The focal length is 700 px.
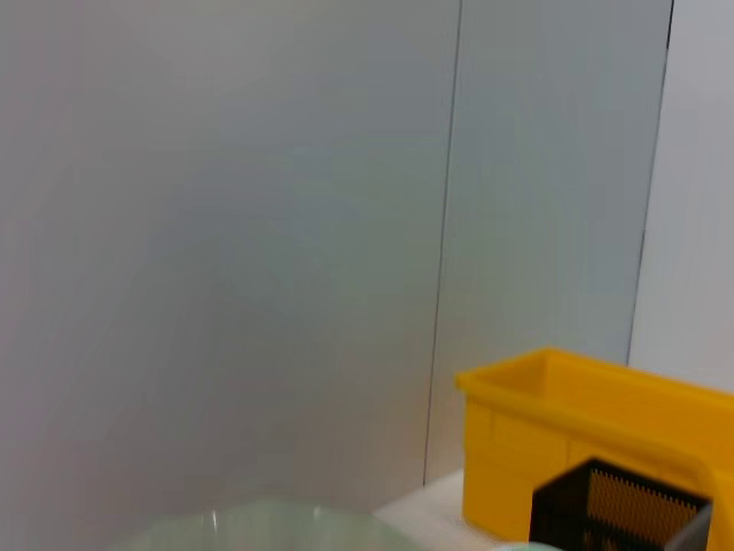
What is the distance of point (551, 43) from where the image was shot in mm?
639

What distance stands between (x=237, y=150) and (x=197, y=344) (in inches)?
4.65

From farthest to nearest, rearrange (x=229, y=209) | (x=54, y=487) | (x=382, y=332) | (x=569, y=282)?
(x=569, y=282) > (x=382, y=332) > (x=229, y=209) > (x=54, y=487)

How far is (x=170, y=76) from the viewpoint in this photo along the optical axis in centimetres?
37.6

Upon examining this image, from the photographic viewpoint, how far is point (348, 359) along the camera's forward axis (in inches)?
20.28

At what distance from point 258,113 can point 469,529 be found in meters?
0.354

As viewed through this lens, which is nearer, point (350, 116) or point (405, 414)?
point (350, 116)

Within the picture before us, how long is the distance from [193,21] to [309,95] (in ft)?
0.295

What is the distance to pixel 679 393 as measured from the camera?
54.4 centimetres

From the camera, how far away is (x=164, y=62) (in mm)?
372

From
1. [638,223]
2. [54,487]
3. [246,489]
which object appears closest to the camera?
[54,487]

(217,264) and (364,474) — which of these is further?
(364,474)

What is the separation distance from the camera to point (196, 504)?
0.440 m

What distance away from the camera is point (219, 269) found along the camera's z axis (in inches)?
16.54

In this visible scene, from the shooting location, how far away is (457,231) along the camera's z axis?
22.96 inches

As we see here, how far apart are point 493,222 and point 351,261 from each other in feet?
0.586

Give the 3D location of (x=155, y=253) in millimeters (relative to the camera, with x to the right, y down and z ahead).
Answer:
(-113, -14, 388)

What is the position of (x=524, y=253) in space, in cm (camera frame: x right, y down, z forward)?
(15.7, -2.4, 66.6)

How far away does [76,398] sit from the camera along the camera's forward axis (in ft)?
1.218

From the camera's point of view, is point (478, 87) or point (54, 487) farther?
point (478, 87)

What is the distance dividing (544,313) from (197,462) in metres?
0.409

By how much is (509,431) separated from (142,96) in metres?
0.334

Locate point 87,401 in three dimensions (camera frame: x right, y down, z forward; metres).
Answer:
(-0.145, 0.065, 0.376)
